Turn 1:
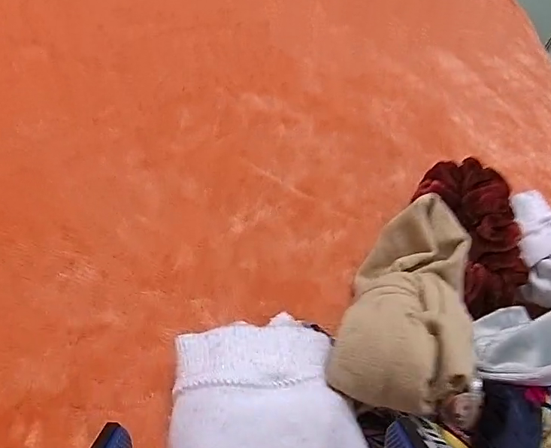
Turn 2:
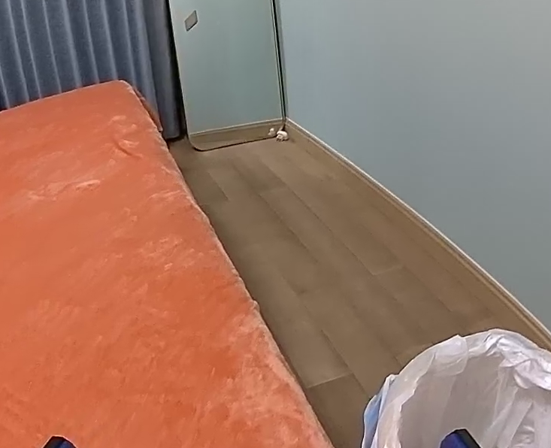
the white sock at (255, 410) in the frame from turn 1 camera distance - 12 cm
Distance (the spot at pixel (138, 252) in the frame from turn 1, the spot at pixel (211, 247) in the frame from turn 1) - 3 cm
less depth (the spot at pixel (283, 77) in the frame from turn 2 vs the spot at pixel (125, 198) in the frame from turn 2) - The spot at pixel (125, 198) in the frame from turn 2
